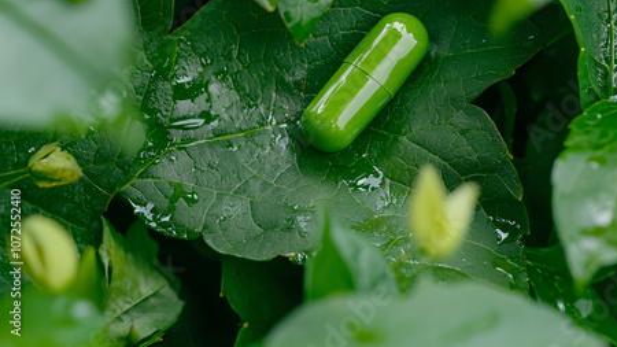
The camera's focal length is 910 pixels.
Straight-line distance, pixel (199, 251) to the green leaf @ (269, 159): 1.6 centimeters.
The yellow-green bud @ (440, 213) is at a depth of 9.3 centimeters.
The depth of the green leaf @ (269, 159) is 12.7 centimeters.
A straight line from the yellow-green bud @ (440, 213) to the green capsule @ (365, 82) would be 3.5 centimeters long.
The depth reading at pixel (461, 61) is 12.8 centimeters.
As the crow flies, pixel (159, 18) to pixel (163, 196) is 2.4 centimeters.
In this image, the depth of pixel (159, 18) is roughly 12.3 centimeters.
